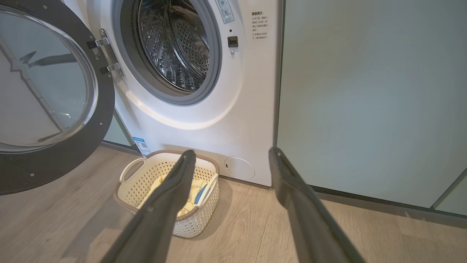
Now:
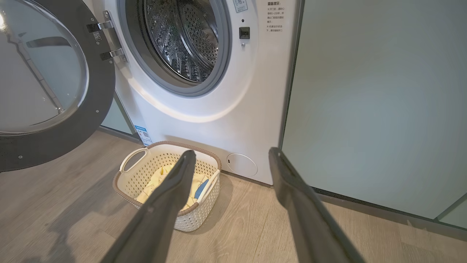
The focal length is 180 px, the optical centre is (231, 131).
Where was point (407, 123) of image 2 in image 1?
[391, 115]
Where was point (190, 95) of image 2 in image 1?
[185, 103]
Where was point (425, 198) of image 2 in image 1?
[418, 188]
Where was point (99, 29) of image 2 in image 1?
[96, 46]
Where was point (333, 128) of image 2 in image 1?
[323, 126]
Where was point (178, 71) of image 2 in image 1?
[173, 82]
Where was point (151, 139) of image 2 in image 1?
[149, 150]
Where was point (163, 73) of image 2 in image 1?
[158, 84]
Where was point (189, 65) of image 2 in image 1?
[184, 77]
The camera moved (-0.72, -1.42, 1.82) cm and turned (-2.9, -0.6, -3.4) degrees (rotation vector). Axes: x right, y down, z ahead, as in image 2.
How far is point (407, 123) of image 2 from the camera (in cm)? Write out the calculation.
Match in image 1: (391, 115)
Lens distortion: too large to triangulate
Depth ≈ 32.3 cm
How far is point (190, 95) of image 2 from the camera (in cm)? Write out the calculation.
Match in image 1: (185, 103)
Lens distortion: small
Corrected for the turn = (185, 103) rotated by (2.9, 0.6, 3.4) degrees = (189, 91)
Disparity in y = 91 − 95 = -4 px, too small to triangulate
Depth ≈ 53.3 cm
